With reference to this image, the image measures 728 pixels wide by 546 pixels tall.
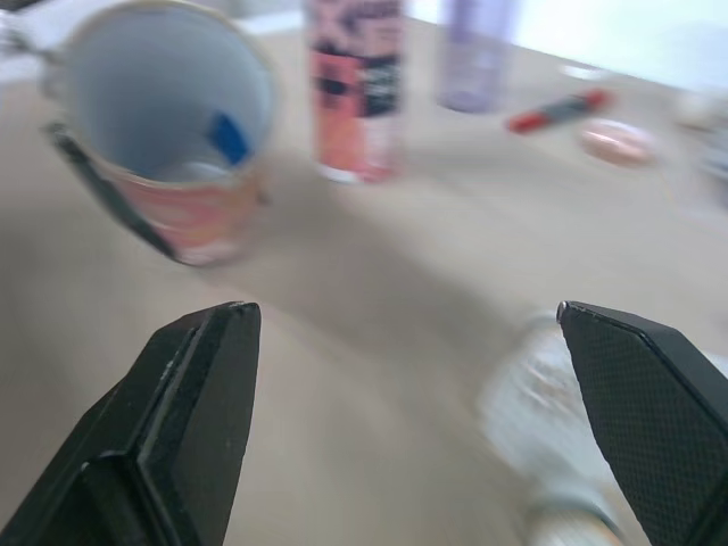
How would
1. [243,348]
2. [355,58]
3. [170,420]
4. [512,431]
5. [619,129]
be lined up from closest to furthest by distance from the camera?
[170,420] < [243,348] < [512,431] < [355,58] < [619,129]

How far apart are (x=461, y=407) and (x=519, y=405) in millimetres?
26

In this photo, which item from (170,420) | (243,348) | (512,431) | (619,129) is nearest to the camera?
(170,420)

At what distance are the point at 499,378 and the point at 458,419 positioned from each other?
0.030 m

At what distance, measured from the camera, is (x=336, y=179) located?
0.348 m

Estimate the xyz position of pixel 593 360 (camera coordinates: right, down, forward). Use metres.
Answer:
(0.046, 0.017, 0.088)

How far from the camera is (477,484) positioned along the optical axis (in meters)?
0.169

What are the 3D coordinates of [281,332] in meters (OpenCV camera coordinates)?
(-0.043, 0.030, 0.226)

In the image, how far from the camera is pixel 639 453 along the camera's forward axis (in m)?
0.073

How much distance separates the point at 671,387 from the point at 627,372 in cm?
1.1

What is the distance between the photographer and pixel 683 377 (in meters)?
0.065

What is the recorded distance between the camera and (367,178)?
352 mm

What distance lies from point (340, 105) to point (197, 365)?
0.274 m

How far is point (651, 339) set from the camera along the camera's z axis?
73mm

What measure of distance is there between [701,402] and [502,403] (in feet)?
0.460

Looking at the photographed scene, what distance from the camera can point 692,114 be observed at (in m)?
0.407

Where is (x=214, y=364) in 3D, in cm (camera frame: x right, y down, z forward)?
(-2.4, 1.4, 6.9)

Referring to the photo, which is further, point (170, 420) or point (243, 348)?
point (243, 348)

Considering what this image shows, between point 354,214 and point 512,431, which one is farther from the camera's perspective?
point 354,214

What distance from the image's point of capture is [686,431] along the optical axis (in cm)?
6.3

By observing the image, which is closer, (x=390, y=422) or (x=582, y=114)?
(x=390, y=422)

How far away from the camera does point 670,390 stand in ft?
0.217

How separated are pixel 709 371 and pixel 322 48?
0.918 feet
